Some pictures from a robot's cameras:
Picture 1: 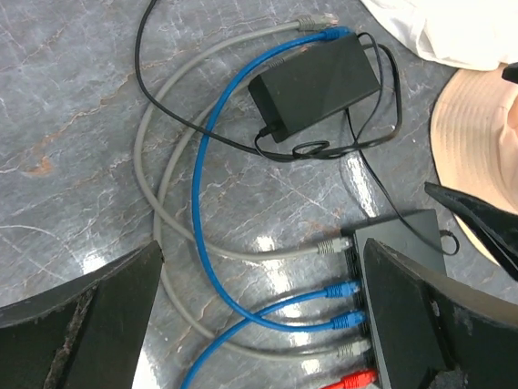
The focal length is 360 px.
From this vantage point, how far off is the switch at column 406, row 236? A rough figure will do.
The depth is 347 mm.
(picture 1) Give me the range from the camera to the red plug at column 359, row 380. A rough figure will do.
Roughly 332 mm.
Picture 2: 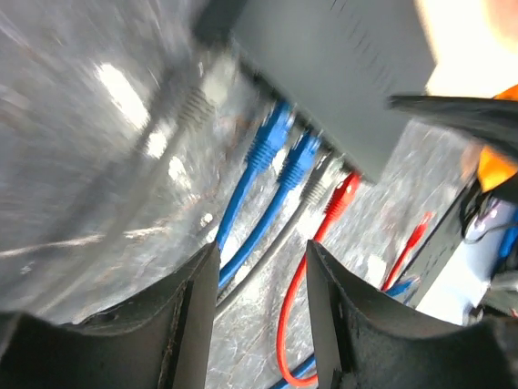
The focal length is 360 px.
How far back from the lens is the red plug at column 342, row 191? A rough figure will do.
Roughly 238 mm.
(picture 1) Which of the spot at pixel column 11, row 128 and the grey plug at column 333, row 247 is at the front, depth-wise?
That would be the spot at pixel column 11, row 128.
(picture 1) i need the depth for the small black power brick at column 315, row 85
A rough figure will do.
310 mm, roughly.
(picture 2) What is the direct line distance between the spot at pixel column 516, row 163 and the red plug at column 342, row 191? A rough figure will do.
About 115 mm, straight-line.
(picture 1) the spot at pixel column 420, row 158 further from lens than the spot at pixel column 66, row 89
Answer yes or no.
Yes
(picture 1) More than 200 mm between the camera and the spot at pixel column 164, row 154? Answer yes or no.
Yes
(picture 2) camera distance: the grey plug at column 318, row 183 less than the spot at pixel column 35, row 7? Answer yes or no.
No
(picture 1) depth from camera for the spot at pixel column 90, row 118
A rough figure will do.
Looks like 289 mm.
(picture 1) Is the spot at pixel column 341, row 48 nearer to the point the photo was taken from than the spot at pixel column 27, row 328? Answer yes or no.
No
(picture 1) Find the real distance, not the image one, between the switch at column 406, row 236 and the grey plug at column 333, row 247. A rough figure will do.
About 78 mm, straight-line.
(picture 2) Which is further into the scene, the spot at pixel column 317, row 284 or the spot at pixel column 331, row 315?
I think the spot at pixel column 317, row 284.
